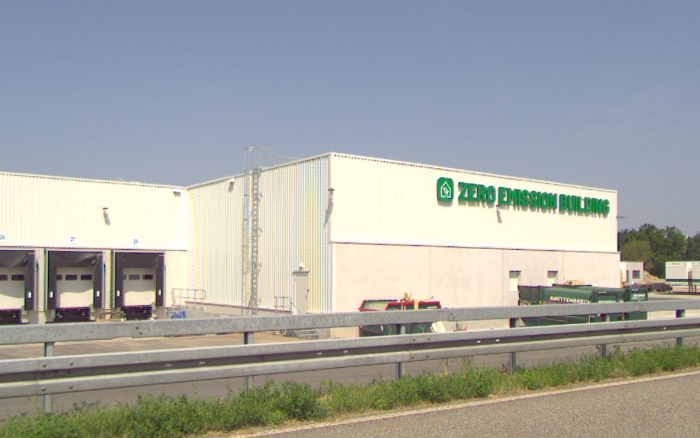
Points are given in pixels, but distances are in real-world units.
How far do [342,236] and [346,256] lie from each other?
2.99 feet

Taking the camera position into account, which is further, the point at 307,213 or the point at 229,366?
the point at 307,213

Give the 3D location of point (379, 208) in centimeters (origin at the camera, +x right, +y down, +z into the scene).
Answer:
(140, -48, 3290)

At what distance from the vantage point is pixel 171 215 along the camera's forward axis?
42671 millimetres

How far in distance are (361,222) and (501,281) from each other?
11003 mm

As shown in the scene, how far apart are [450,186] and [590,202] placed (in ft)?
44.4

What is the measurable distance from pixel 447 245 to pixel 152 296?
19157 mm

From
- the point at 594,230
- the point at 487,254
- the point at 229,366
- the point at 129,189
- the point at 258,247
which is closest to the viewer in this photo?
the point at 229,366

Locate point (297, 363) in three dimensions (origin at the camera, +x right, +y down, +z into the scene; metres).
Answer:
(-0.55, 1.42, 6.61)

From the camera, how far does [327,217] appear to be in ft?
101

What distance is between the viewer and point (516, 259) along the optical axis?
39484 mm

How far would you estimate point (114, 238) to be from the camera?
132 feet

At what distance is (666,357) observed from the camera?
9.42 m

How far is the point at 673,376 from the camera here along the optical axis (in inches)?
329

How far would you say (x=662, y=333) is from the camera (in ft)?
33.2

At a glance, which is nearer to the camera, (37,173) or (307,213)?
(307,213)

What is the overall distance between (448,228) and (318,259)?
8.54 meters

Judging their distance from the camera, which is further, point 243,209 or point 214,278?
point 214,278

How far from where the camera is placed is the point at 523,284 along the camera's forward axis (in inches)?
1470

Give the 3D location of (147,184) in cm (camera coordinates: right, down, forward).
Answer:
(-1327, -219, 4167)

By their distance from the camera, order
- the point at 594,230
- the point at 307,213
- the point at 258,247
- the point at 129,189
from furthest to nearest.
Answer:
the point at 594,230 > the point at 129,189 > the point at 258,247 > the point at 307,213

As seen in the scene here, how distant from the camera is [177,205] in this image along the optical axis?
42970mm

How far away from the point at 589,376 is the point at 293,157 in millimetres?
26250
